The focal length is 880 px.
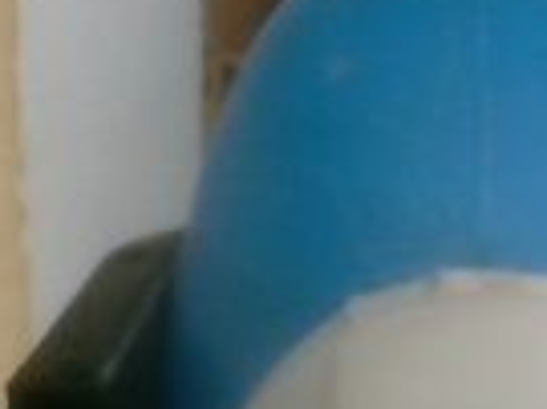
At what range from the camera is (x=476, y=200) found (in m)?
0.071

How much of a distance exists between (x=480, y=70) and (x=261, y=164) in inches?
0.85

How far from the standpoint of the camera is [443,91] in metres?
0.078

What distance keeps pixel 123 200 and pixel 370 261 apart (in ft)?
1.164

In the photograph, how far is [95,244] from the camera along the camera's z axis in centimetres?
42.1

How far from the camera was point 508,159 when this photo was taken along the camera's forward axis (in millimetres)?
73

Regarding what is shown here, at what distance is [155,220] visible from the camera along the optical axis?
414 millimetres

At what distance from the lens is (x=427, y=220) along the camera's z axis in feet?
0.234

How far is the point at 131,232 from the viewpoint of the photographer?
0.416m

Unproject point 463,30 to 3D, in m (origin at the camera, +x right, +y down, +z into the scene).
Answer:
(0.018, -0.016, 0.082)

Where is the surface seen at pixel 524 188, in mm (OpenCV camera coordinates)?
(21, -1, 72)

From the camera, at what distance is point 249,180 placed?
0.271ft

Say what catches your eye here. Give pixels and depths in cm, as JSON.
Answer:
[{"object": "bottle", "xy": [467, 159], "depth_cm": 7.3}]
